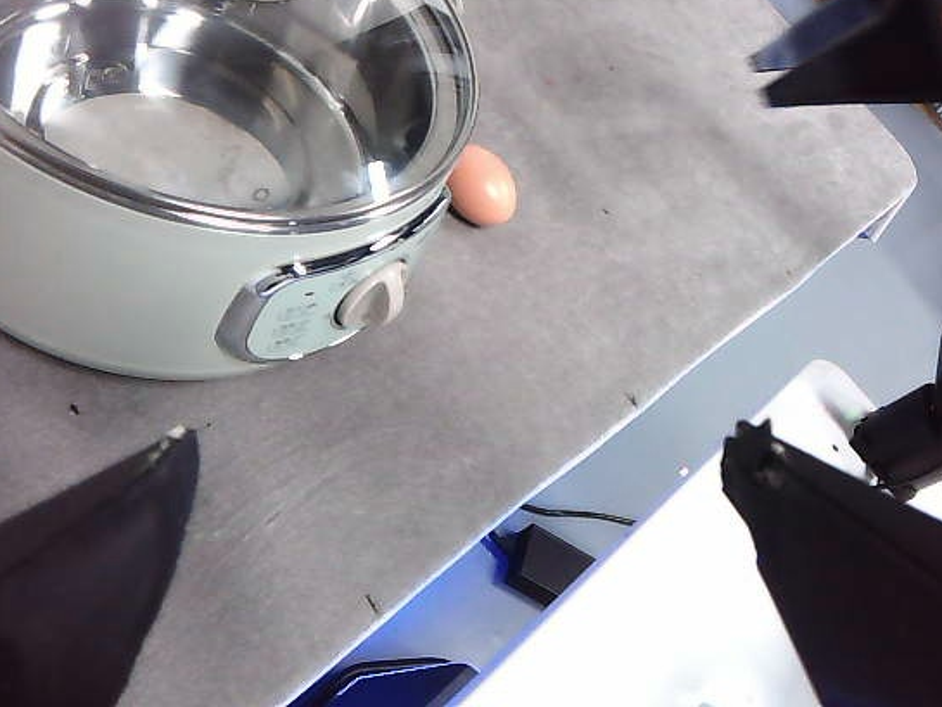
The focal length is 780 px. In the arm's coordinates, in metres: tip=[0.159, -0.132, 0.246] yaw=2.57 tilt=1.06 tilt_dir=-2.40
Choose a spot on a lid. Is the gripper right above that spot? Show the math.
Lid: pixel (194, 50)
Where the gripper would land: below the image
Offset right in the image ≈ -0.076 m
Offset up in the image ≈ 0.315 m
Image right, in the arm's axes = (cos(yaw), sin(yaw)) = (cos(2.57), sin(2.57)) = (-0.841, 0.541)
Image up, in the arm's axes = (-sin(yaw), cos(yaw)) = (-0.541, -0.841)
Move = offset right · image right + offset up · image up = -0.076 · (-0.841, 0.541) + 0.315 · (-0.541, -0.841) = (-0.106, -0.306) m
Target = tip + move = (0.159, -0.132) + (-0.106, -0.306) = (0.053, -0.438) m
Distance to move = √((-0.106)² + (-0.306)²) = 0.324 m
Lined up (within 0.02 m)? 0.324 ≥ 0.02, so no
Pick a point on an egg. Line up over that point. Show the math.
Egg: pixel (486, 185)
Where the gripper would land: below the image
Offset right in the image ≈ 0.115 m
Offset up in the image ≈ 0.309 m
Image right, in the arm's axes = (cos(yaw), sin(yaw)) = (cos(2.57), sin(2.57)) = (-0.841, 0.541)
Image up, in the arm's axes = (-sin(yaw), cos(yaw)) = (-0.541, -0.841)
Move = offset right · image right + offset up · image up = 0.115 · (-0.841, 0.541) + 0.309 · (-0.541, -0.841) = (-0.264, -0.198) m
Target = tip + move = (0.159, -0.132) + (-0.264, -0.198) = (-0.105, -0.330) m
Distance to move = √((-0.264)² + (-0.198)²) = 0.330 m
Lined up before moving (within 0.02 m)? 0.330 ≥ 0.02, so no
